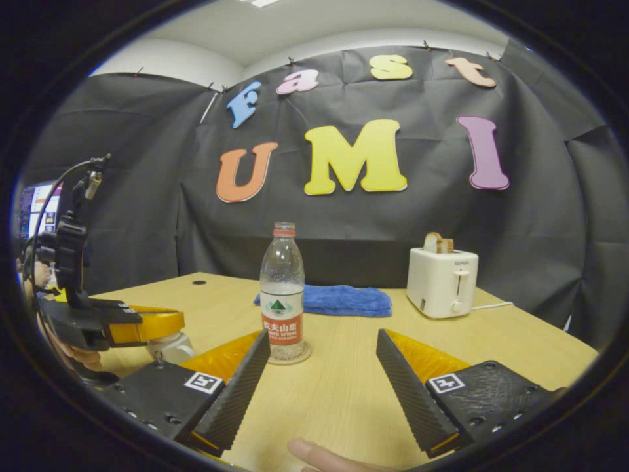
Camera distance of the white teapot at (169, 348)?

174mm

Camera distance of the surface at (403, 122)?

587mm

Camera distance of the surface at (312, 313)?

468mm

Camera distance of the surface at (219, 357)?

91mm

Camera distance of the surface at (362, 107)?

664mm

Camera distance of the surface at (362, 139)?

651mm

